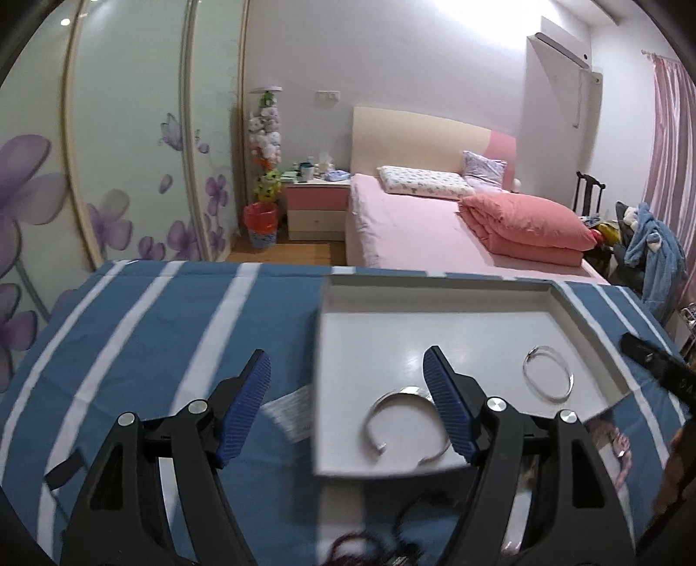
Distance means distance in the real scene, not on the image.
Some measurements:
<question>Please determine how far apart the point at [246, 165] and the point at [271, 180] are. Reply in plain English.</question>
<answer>The vector from the point at [246, 165] to the point at [271, 180] has a length of 28.5cm.</answer>
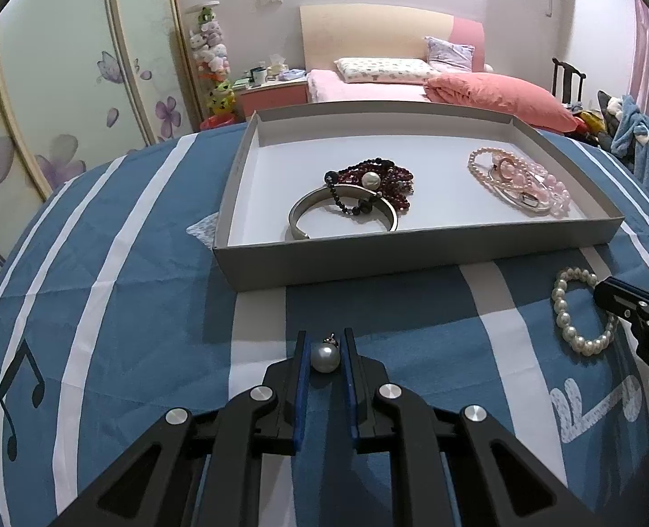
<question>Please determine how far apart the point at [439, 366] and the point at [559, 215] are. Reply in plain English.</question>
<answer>The vector from the point at [439, 366] to the point at [559, 215] has a length of 19.4cm.</answer>
